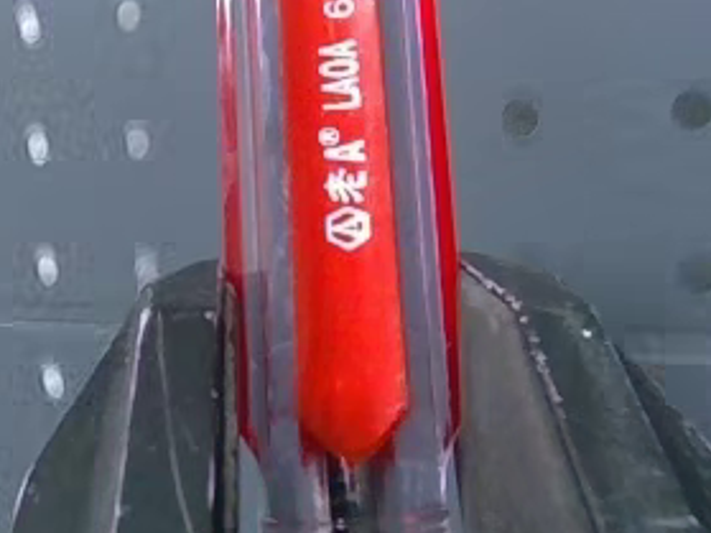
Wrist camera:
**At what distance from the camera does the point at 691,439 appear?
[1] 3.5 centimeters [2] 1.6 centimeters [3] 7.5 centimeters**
3

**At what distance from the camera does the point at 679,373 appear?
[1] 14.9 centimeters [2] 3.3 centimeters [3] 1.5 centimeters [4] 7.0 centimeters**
1

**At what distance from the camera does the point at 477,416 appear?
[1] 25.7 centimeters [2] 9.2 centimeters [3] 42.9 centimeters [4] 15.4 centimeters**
2

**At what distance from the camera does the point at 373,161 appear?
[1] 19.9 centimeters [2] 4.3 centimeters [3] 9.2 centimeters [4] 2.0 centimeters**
3

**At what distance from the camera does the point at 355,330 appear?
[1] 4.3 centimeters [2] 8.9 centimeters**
2

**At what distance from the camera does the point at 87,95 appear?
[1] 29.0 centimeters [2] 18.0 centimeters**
2

